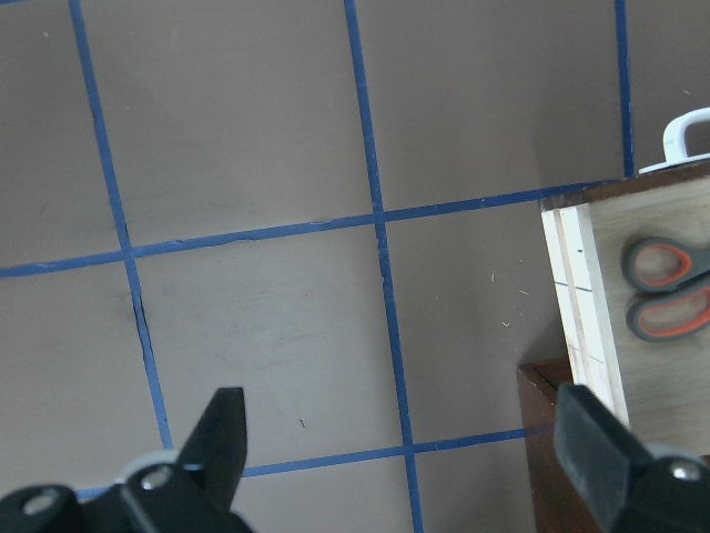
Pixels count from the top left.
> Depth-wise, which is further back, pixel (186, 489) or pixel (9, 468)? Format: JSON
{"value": "pixel (9, 468)"}
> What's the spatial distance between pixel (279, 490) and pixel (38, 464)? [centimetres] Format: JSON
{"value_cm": 24.1}
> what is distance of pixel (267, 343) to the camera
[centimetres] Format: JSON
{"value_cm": 50.1}
